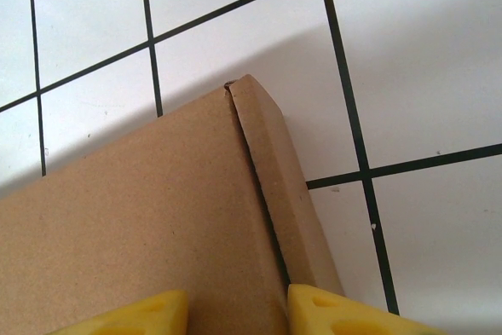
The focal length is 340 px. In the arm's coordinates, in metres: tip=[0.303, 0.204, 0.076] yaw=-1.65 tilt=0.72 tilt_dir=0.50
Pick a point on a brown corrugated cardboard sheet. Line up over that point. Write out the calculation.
Brown corrugated cardboard sheet: at (162, 211)
Where the gripper would land: (236, 305)
Offset right in the picture ≈ -0.028 m
Offset up in the picture ≈ 0.027 m
Picture right, in the arm's axes = (cos(yaw), sin(yaw)) = (cos(-1.65), sin(-1.65)) = (-0.079, -0.997)
Picture up, in the arm's axes = (-sin(yaw), cos(yaw)) = (0.997, -0.079)
Move = offset right × picture right + offset up × picture up = -0.028 × (-0.079, -0.997) + 0.027 × (0.997, -0.079) = (0.029, 0.026) m
Target = tip + move = (0.303, 0.204) + (0.029, 0.026) = (0.332, 0.230) m
Distance to move = √(0.029² + 0.026²) = 0.039 m
Lined up to begin with (within 0.02 m)? 0.039 ≥ 0.02, so no
